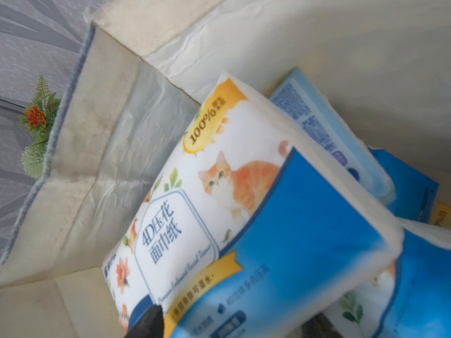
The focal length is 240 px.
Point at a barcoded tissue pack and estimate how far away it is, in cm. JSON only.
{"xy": [257, 230], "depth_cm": 8.2}
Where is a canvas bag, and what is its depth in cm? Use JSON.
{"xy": [435, 55], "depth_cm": 14.1}
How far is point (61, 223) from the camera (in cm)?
13.5
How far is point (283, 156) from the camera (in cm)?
8.1
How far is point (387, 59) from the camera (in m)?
0.155
